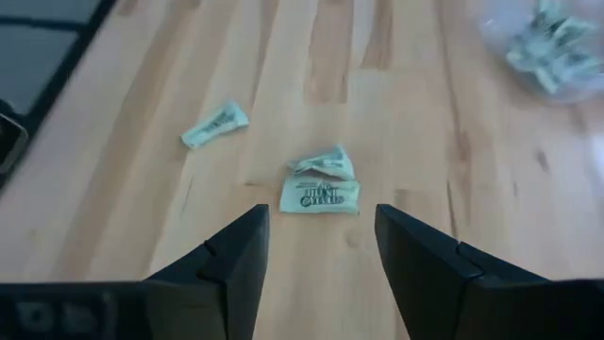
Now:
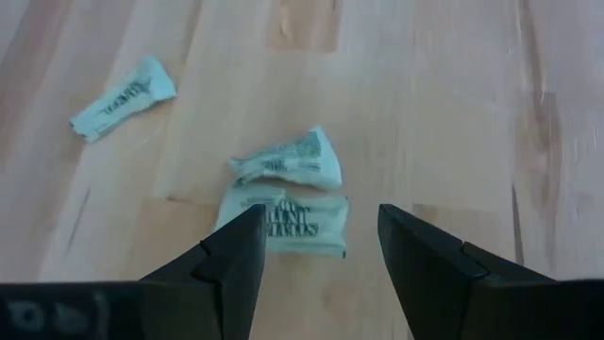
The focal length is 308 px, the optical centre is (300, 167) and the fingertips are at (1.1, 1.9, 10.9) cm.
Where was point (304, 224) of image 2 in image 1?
[335, 196]
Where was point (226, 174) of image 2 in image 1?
[283, 170]
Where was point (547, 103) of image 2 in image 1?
[463, 137]
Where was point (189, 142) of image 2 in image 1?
[259, 151]
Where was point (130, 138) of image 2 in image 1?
[220, 147]
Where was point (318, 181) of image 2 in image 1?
[341, 174]
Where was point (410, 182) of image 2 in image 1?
[392, 175]
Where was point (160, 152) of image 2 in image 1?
[241, 156]
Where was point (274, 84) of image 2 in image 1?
[311, 120]
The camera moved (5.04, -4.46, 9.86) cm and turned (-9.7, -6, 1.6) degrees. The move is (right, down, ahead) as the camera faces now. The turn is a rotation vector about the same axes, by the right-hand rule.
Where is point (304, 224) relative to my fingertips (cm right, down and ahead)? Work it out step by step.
Match in image 1: (335, 196)
Lens distortion: small
Without the rotation = (335, 196) rotated by (9.7, 6, -1.6) degrees = (368, 142)
Parallax in y = 142 − 224 = -82 px
Pixels from centre = 142 − 167 = -25 px
Depth = (focal length × move down − pixels from centre × move ahead) / parallax = (308 × (-4.46) − (-25) × 9.86) / (-82) = (-1373.68 − (-246.5)) / (-82) = -1127.18 / (-82) = 13.7 cm
Right of the camera = (x − centre x) × depth / focal length = (304 − 300) × 13.7 / 308 = 0.2 cm
Down from the camera = (y − centre y) × depth / focal length = (224 − 167) × 13.7 / 308 = 2.5 cm
From the fingertips = (right, down, depth) − fingertips = (0.2, 2.5, 13.7) − (1.1, 1.9, 10.9) = (-0.9, 0.6, 2.8) cm
Would closing now pinch that exact spot? no
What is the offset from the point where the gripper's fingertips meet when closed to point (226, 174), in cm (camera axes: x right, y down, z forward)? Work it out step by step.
Match in image 1: (283, 170)
Lens distortion: small
Without the rotation = (283, 170) rotated by (9.7, 6, -1.6) degrees = (315, 117)
Parallax in x = 315 − 226 = 89 px
Pixels from centre = 315 − 300 = 15 px
Depth = (focal length × move right − pixels from centre × move ahead) / parallax = (308 × 5.04 − 15 × 9.86) / 89 = (1552.32 − 147.9) / 89 = 1404.42 / 89 = 15.8 cm
Right of the camera = (x − centre x) × depth / focal length = (226 − 300) × 15.8 / 308 = -3.8 cm
Down from the camera = (y − centre y) × depth / focal length = (174 − 167) × 15.8 / 308 = 0.4 cm
From the fingertips = (right, down, depth) − fingertips = (-3.8, 0.4, 15.8) − (1.1, 1.9, 10.9) = (-4.9, -1.5, 4.9) cm
Would closing now pinch that exact spot? no
